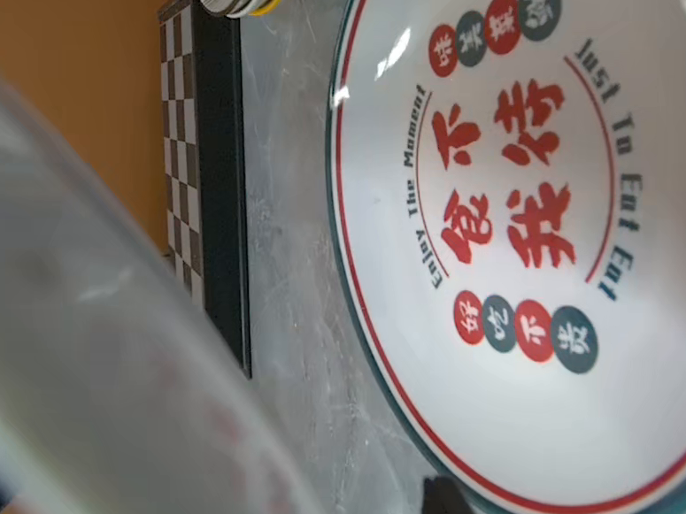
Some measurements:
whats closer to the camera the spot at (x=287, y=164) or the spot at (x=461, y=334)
The spot at (x=461, y=334).

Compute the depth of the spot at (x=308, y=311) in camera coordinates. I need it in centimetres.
40.7 centimeters.

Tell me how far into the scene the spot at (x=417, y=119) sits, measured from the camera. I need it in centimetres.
23.9 centimeters.

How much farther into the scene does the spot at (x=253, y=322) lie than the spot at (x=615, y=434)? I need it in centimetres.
34.9 centimeters.

